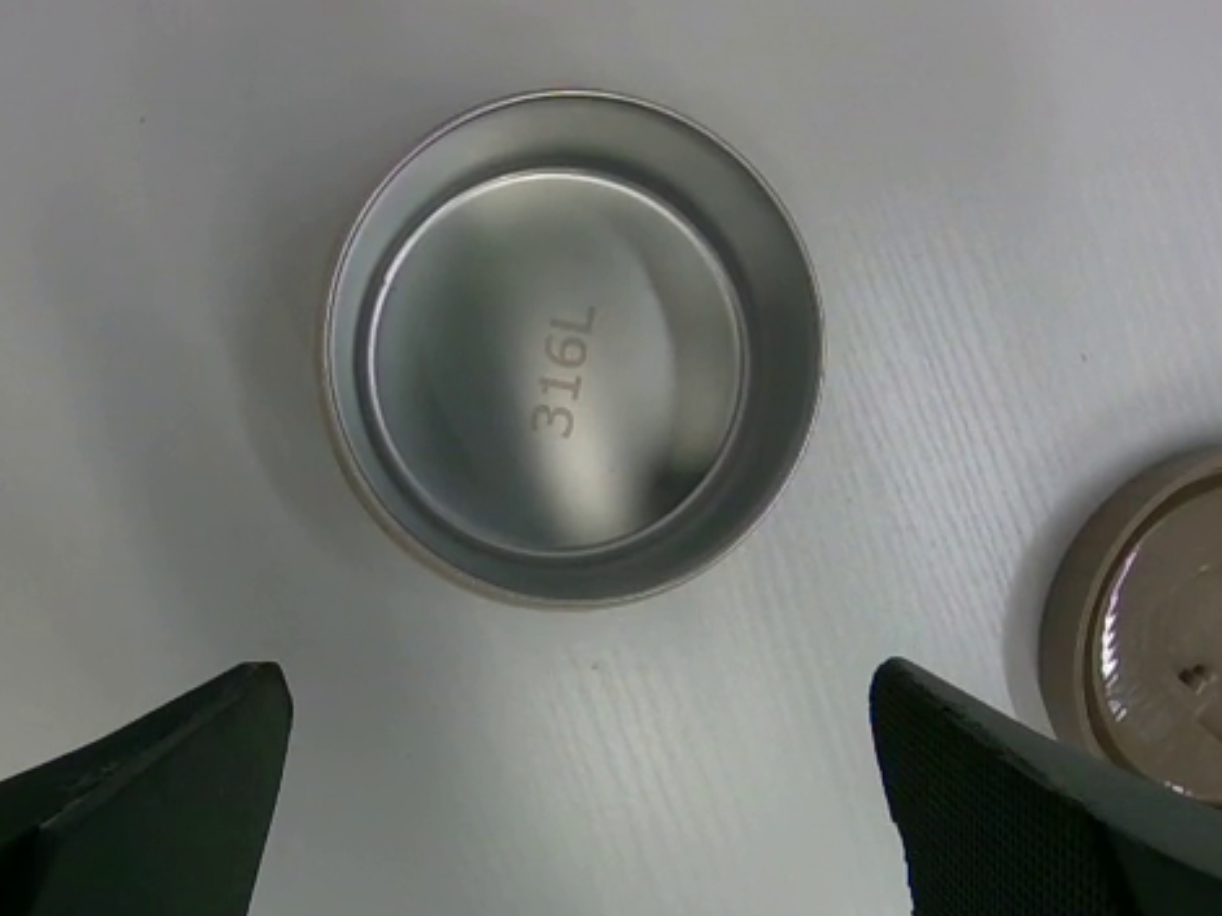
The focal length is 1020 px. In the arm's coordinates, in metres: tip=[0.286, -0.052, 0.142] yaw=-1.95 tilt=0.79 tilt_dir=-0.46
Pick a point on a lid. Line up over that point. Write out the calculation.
Lid: pixel (1210, 631)
Spot straight below the gripper: (545, 611)
Offset right in the picture ≈ 0.193 m
Offset up in the picture ≈ -0.015 m
Picture right, in the arm's axes = (cos(yaw), sin(yaw)) = (cos(-1.95), sin(-1.95)) = (-0.370, -0.929)
Picture up, in the arm's axes = (-sin(yaw), cos(yaw)) = (0.929, -0.370)
Move = offset right * picture right + offset up * picture up = 0.193 * (-0.370, -0.929) + (-0.015) * (0.929, -0.370) = (-0.085, -0.174) m
Target = tip + move = (0.286, -0.052) + (-0.085, -0.174) = (0.201, -0.226) m
Length of the move = sqrt((-0.085)^2 + (-0.174)^2) = 0.194 m
Lined up to begin with (within 0.02 m)? 0.194 >= 0.02, so no
